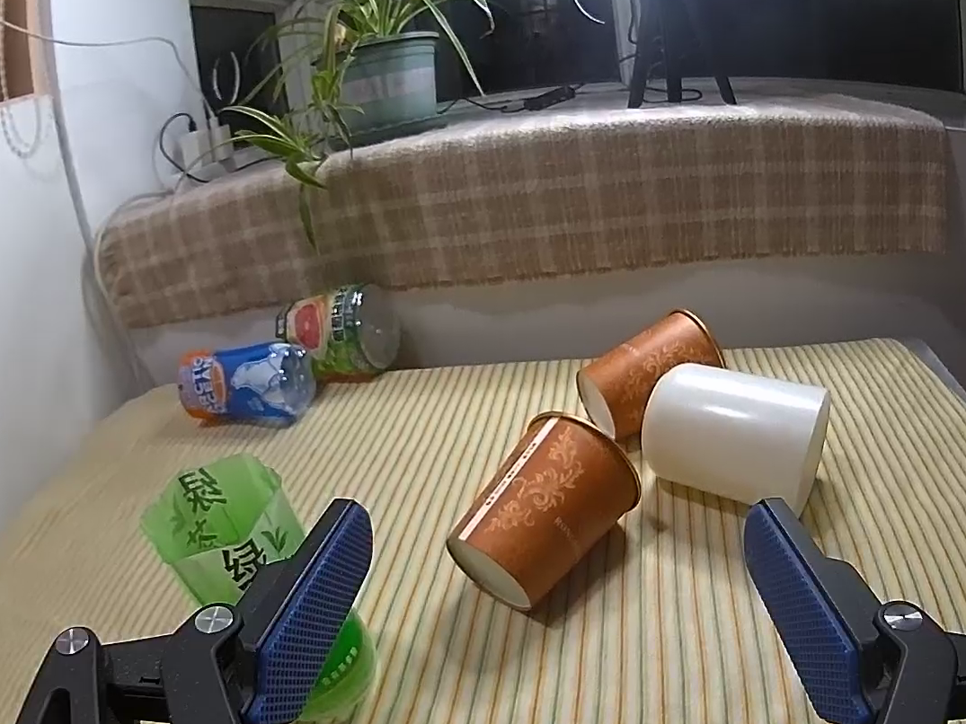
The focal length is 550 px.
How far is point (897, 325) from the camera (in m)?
0.48
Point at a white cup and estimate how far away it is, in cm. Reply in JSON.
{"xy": [726, 433], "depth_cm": 27.3}
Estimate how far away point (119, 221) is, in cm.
48.6
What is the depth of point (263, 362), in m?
0.41
